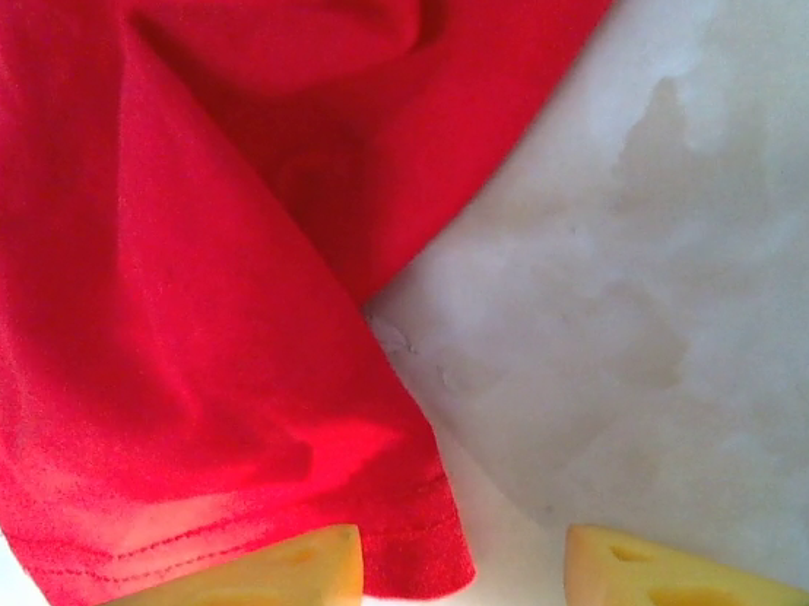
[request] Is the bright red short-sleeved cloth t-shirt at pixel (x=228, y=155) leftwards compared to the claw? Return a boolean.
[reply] true
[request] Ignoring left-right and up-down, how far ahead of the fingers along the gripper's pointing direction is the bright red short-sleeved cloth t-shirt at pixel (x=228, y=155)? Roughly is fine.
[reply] 4cm
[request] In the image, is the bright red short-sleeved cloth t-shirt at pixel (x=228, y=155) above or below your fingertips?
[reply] above
